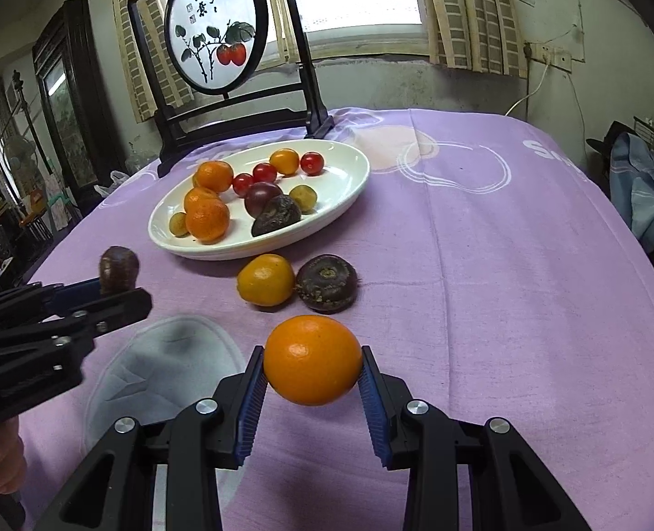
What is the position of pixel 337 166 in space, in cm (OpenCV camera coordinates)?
(1.3, -12.4, 33.7)

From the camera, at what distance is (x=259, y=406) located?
0.308 ft

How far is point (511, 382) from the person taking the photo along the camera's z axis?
5.03 inches

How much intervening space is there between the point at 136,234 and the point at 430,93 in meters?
1.038

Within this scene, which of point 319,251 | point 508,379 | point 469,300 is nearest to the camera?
point 508,379

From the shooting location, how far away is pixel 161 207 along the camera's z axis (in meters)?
0.300

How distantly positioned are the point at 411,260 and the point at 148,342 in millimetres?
223

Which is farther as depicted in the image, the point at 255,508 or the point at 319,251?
the point at 319,251

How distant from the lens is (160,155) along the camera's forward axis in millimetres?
508

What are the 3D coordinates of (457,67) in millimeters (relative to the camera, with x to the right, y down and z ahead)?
(381, -576, 600)

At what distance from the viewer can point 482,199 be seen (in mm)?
254

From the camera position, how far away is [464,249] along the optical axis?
0.697 ft

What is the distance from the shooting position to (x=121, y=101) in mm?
1065

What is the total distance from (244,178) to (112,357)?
0.241 m

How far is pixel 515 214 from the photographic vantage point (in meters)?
0.231

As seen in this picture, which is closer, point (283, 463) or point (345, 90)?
point (283, 463)

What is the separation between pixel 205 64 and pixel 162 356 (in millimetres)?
534

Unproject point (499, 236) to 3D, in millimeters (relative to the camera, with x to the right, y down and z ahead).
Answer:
(152, -28, 215)

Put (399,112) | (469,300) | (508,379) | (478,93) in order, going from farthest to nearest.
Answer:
1. (478,93)
2. (399,112)
3. (469,300)
4. (508,379)

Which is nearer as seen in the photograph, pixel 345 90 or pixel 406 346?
pixel 406 346

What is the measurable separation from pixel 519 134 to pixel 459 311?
41.3 cm

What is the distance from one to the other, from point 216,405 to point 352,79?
1129 millimetres

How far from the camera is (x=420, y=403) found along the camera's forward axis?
0.077 metres
